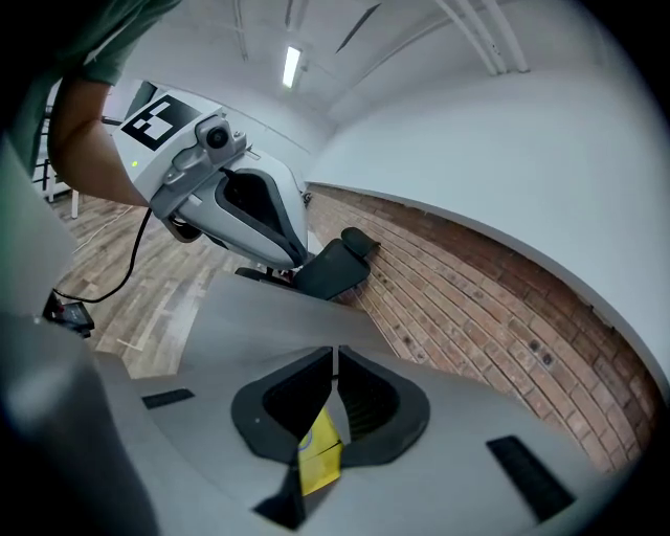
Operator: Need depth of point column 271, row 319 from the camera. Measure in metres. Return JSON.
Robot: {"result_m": 0.454}
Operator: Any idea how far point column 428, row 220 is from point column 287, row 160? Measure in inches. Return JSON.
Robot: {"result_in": 139.8}
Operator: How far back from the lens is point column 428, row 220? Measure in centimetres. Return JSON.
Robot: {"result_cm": 75.6}
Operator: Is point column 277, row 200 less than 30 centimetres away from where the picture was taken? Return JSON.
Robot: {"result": true}
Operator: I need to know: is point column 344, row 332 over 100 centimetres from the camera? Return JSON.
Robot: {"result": false}
